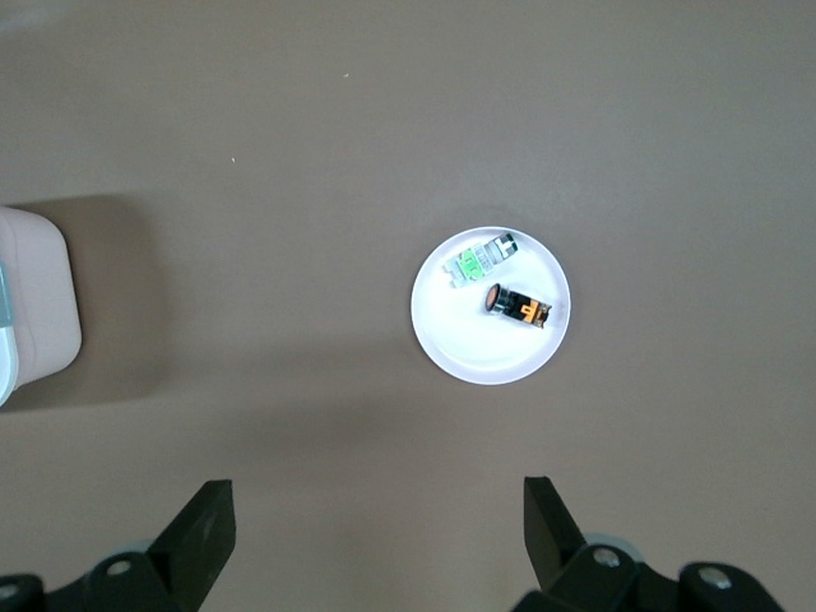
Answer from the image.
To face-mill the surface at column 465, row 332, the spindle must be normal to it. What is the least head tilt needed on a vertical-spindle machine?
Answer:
~1°
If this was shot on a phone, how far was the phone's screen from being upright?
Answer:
~84°
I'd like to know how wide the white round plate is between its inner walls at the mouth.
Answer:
~6.8 inches
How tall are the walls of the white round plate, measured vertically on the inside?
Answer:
~0.5 inches
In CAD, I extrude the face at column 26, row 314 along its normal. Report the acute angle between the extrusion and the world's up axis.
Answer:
~72°
